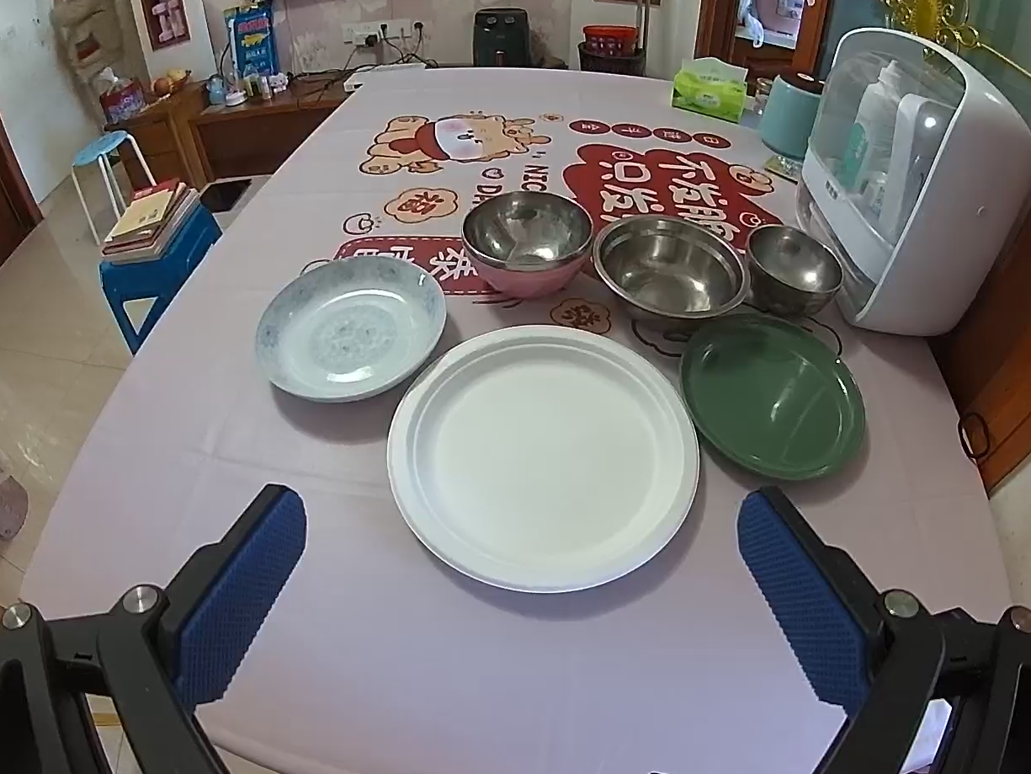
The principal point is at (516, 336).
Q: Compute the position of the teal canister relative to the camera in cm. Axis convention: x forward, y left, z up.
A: (68.4, -44.5, 38.6)
